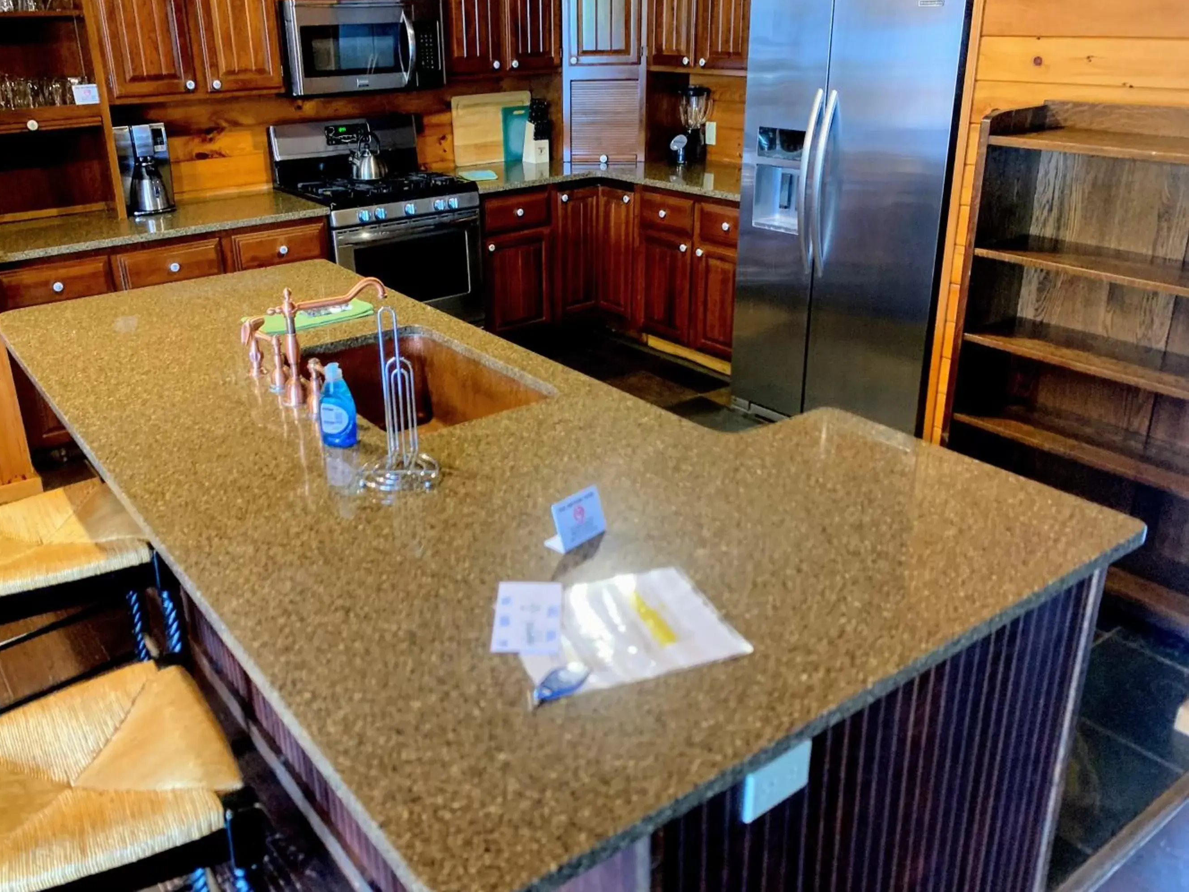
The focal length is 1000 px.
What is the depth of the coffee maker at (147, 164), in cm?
404.7
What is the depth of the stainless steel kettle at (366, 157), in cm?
457.4
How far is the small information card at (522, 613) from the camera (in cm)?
128.4
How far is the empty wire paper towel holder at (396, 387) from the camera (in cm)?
170.1
